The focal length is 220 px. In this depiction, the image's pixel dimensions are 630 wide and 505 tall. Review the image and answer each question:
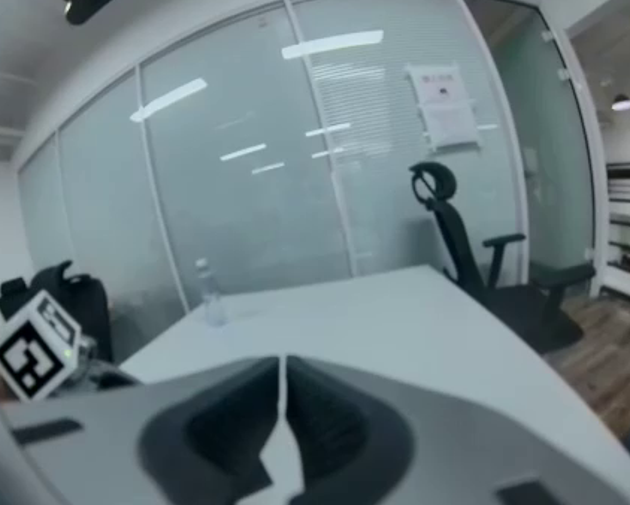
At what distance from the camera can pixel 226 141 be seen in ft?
3.657

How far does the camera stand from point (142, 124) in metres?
1.095

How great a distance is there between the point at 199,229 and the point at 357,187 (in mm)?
938

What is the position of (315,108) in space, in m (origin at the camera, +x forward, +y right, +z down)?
(1.066, 0.022, -0.759)

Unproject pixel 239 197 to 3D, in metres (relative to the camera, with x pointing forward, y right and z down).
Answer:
(1.174, -0.415, -0.306)

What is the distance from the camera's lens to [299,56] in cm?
100.5

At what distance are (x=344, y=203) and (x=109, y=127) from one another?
5.796 feet

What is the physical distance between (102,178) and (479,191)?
8.205ft

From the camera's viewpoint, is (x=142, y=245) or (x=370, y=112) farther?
(x=142, y=245)

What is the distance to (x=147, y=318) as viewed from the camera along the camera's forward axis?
4.510 ft

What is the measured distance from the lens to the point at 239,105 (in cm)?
107.1

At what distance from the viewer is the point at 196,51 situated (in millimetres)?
999

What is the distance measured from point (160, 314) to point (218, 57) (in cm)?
177.8

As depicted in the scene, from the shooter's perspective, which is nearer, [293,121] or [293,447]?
[293,447]

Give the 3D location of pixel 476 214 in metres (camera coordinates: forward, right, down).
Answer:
(1.135, 0.910, -0.207)

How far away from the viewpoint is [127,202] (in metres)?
1.204

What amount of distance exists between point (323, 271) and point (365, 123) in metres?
0.818

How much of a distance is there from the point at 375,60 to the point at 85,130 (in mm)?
2169

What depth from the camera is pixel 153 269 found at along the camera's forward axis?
129.0cm

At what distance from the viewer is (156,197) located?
1.186 metres

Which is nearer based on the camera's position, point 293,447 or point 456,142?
point 293,447
